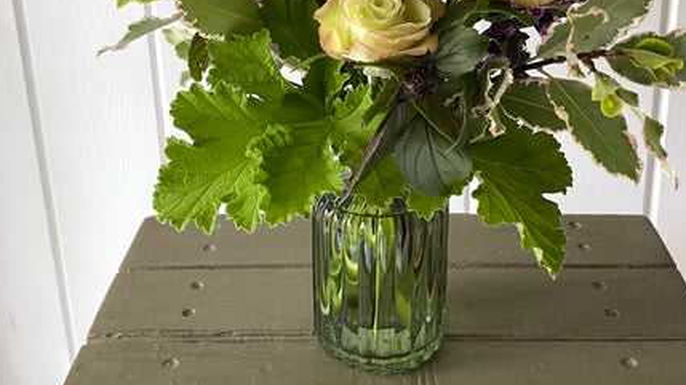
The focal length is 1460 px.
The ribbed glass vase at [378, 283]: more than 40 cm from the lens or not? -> yes
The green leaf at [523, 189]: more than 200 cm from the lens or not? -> no
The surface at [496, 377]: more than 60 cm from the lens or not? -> yes
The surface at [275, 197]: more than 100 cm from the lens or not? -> no
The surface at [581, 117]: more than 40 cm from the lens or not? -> yes
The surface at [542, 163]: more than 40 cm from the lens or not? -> yes
